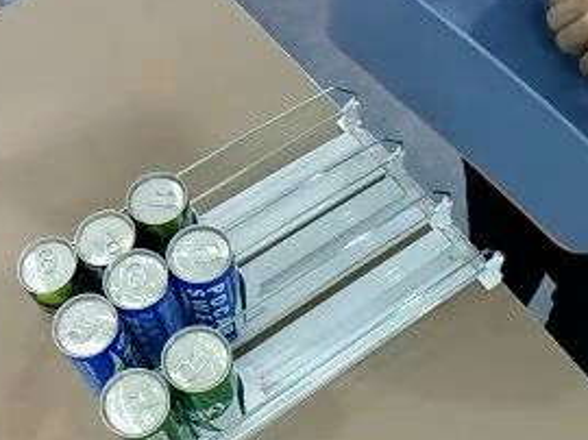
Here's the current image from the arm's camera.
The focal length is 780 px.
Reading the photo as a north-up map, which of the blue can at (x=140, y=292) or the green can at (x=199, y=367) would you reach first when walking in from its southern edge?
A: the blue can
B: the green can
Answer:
B
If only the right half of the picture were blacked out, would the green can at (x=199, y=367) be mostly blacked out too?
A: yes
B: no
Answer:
B
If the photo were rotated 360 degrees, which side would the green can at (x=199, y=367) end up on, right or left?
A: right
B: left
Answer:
B
